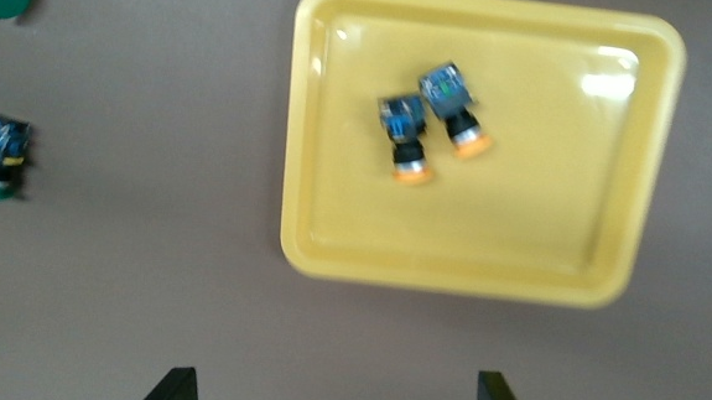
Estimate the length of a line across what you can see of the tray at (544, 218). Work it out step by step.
Actual span ≈ 33.8 cm
Edge pixels: (287, 122), (659, 167)
Span in the image = √((659 - 287)² + (167 - 122)²) = 375 px
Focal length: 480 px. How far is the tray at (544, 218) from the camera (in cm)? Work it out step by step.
Distance from the camera = focal length × actual span / span in the image = 480 × 33.8 / 375 = 43.3 cm
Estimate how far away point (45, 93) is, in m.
0.455
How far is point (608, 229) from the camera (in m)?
0.461
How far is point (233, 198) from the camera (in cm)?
47.5
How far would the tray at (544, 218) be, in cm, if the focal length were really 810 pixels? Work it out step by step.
Distance from the camera = focal length × actual span / span in the image = 810 × 33.8 / 375 = 73.0 cm
